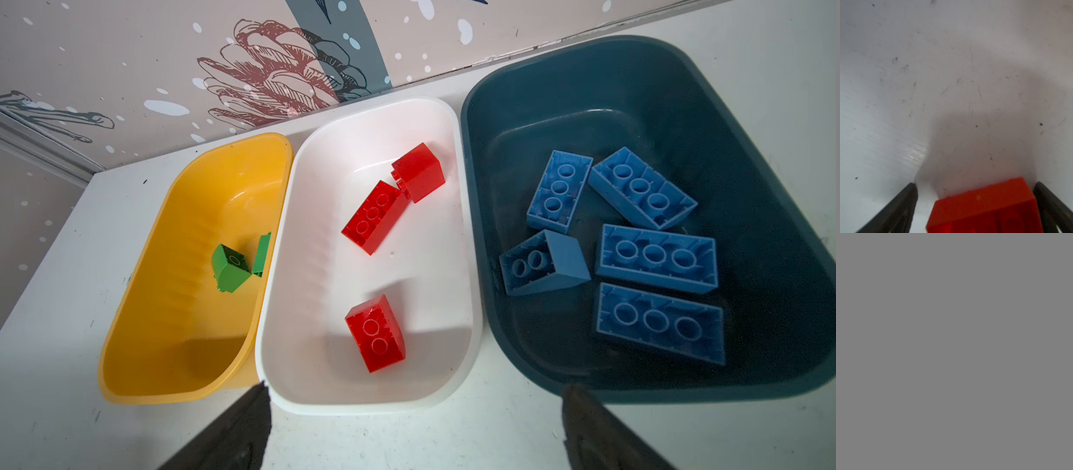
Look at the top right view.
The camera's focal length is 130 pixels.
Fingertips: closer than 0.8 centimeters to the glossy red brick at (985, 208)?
no
